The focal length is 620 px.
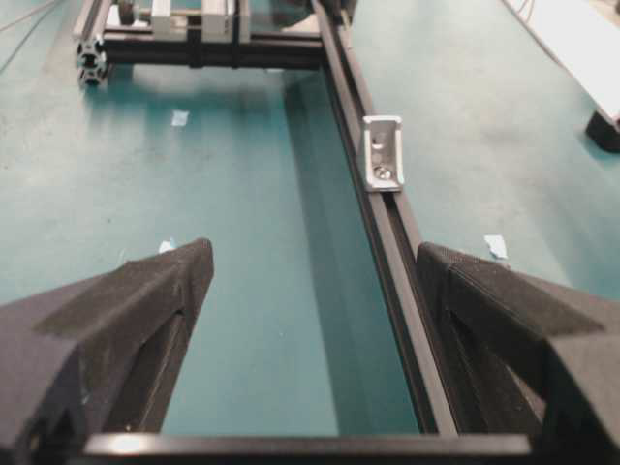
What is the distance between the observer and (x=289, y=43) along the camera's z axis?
1.348 feet

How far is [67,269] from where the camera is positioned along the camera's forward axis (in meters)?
0.29

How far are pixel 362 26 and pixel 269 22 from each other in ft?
0.28

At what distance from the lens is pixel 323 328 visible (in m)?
0.28

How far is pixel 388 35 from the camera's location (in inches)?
20.56

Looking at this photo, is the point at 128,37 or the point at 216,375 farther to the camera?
the point at 128,37

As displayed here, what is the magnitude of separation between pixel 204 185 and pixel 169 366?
21.6 centimetres

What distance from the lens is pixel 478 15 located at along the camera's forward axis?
572 mm

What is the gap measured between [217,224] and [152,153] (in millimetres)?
75

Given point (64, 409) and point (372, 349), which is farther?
point (372, 349)

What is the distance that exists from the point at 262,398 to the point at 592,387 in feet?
0.58

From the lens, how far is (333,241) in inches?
12.63

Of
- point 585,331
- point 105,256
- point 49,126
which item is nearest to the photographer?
point 585,331

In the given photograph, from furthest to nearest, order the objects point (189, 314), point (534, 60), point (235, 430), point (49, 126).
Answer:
1. point (534, 60)
2. point (49, 126)
3. point (235, 430)
4. point (189, 314)

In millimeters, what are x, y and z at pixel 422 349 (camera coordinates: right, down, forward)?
(45, 44, 224)

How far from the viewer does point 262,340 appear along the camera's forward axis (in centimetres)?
27.0

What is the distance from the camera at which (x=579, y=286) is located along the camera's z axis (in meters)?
0.31

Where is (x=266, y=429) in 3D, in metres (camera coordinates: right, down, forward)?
(-0.013, 0.078, 0.238)

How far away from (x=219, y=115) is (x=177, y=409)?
0.22m

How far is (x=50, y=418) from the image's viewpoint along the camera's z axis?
9.5 cm

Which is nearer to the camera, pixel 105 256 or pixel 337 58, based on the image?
pixel 105 256

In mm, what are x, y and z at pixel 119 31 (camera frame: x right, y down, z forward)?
(-116, -127, 397)

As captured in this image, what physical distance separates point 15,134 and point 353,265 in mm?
221
